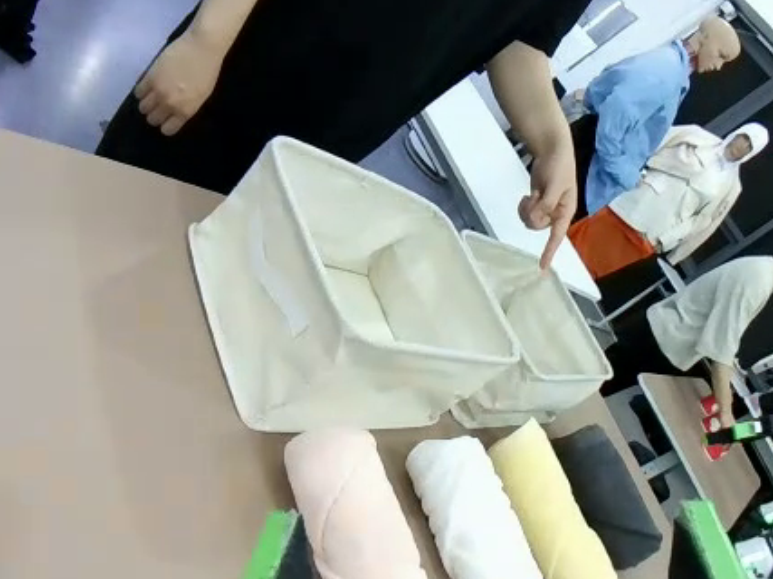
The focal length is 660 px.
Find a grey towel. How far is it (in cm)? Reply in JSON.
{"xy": [610, 502], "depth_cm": 86.7}
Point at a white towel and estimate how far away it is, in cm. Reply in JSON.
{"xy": [480, 540], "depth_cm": 57.9}
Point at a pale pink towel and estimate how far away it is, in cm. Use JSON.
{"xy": [368, 565], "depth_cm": 45.0}
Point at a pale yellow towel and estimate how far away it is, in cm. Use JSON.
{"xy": [569, 552], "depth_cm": 69.6}
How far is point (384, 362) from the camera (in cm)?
51.5
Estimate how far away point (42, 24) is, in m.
1.475
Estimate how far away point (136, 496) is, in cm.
38.6
